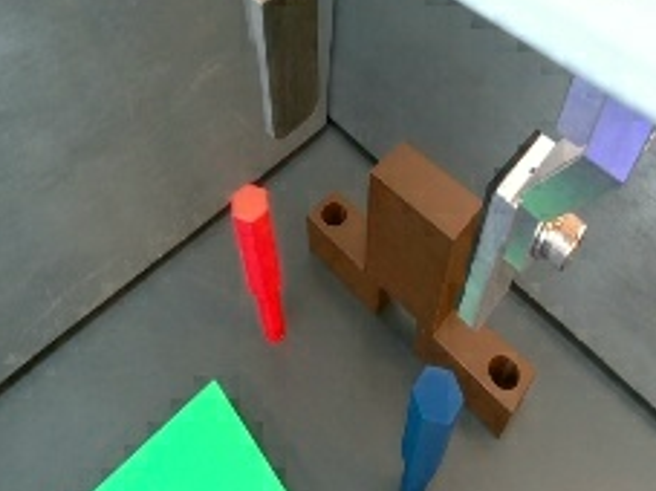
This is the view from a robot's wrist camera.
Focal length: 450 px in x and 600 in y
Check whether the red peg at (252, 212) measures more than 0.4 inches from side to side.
yes
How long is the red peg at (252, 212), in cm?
9.5 centimetres
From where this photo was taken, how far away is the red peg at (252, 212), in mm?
249 millimetres
